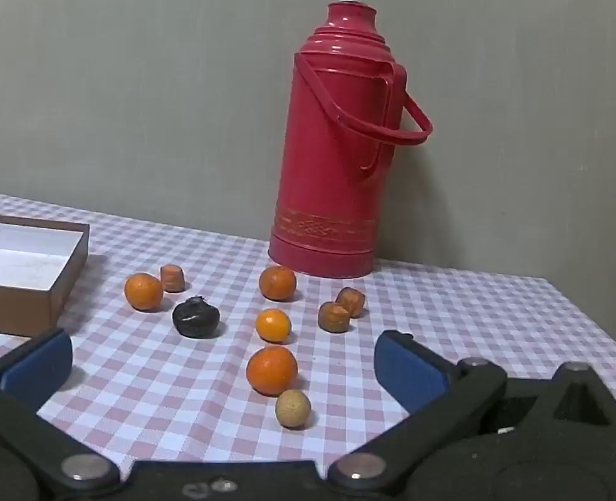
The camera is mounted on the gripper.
Pixel (47, 308) — depth?
A: 185 mm
B: 645 mm
C: 99 mm
D: 345 mm
D
Need depth of pixel (220, 36) from the camera.
A: 251 mm
B: 497 mm
C: 353 mm
D: 700 mm
D
I'm trying to tell which is farther from the camera, pixel (303, 275) or pixel (454, 428).
A: pixel (303, 275)
B: pixel (454, 428)
A
What distance is pixel (96, 210) from the camera at?
A: 419 mm
B: 789 mm
B
camera to pixel (173, 256) distance pls
A: 1040 mm
B: 615 mm
B
Could you estimate how far pixel (470, 412) is from the camera?
A: 76 mm
B: 153 mm
A
Q: distance between pixel (454, 428) and pixel (173, 256)?
A: 582 mm
B: 144 mm
C: 71 mm
D: 289 mm
A
Distance from pixel (220, 36) to pixel (303, 275)?
A: 701 mm
B: 1194 mm
C: 412 mm
C
